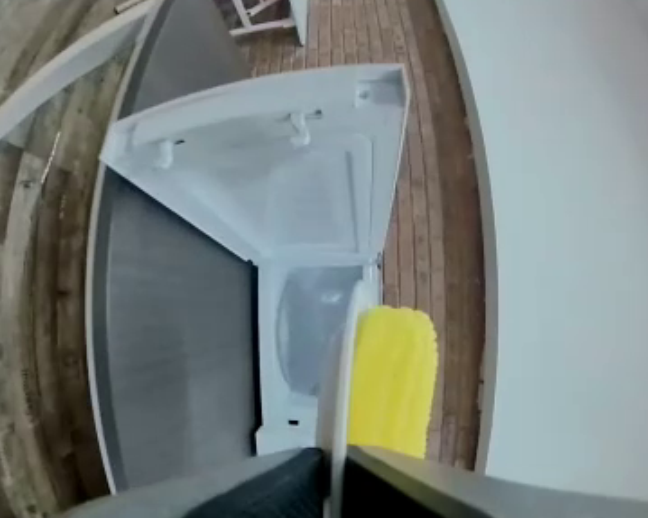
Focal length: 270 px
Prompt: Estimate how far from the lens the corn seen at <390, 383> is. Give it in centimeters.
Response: 12.5 centimeters or so.

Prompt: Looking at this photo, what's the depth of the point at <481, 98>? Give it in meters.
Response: It's roughly 0.928 meters from the lens.

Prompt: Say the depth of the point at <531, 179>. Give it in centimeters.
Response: The camera is 84.2 centimeters from the point at <531, 179>.

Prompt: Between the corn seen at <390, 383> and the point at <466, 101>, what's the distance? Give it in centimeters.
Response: That's roughly 125.4 centimeters.

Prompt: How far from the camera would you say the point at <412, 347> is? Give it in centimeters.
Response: About 13.5 centimeters from the camera.

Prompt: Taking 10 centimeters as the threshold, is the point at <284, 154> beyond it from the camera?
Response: Yes.

